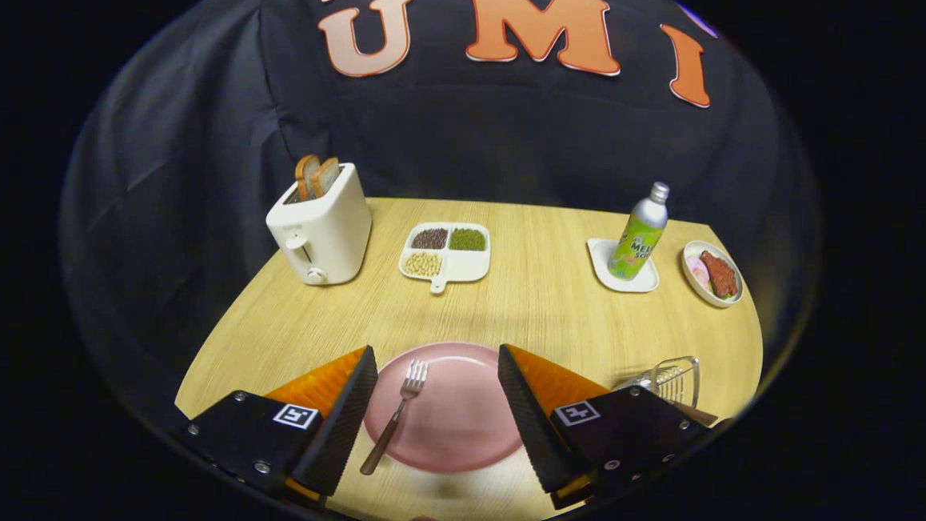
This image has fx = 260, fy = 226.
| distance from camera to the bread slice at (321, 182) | 38.9 centimetres |
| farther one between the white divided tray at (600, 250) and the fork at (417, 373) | The white divided tray |
